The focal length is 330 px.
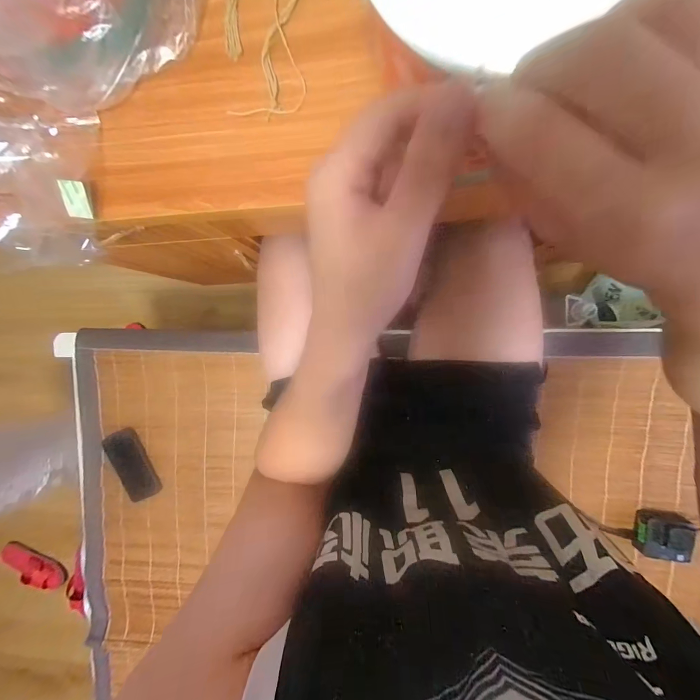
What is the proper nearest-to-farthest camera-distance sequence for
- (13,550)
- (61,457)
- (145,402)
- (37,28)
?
(37,28) < (145,402) < (61,457) < (13,550)

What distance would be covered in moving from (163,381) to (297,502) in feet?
1.597

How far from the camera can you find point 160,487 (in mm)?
694

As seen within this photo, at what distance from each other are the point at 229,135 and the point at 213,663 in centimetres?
38.0

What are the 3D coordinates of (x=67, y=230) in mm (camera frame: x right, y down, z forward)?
(-252, -106, 292)

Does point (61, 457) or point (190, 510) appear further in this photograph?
point (61, 457)

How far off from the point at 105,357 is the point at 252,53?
622 millimetres

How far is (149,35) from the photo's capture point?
26.1 cm

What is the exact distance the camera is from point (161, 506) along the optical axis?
698 mm

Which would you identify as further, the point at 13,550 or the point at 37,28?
the point at 13,550

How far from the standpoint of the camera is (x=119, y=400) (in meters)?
0.673

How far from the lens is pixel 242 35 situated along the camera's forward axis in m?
0.273

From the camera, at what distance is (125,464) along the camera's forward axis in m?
0.680

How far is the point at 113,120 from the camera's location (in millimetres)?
287

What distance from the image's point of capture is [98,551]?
28.33 inches

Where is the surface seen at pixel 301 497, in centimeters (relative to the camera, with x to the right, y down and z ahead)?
(-4.7, 14.5, 32.2)

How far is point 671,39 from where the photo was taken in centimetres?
8.8

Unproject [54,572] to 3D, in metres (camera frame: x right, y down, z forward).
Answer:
(-1.085, 0.820, 1.205)

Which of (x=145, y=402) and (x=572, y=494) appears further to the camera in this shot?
(x=145, y=402)

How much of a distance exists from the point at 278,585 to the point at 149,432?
0.565 meters

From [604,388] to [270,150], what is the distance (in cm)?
64.7

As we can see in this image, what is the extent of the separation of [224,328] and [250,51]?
36.48 inches

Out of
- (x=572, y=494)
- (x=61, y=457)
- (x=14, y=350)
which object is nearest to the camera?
(x=572, y=494)
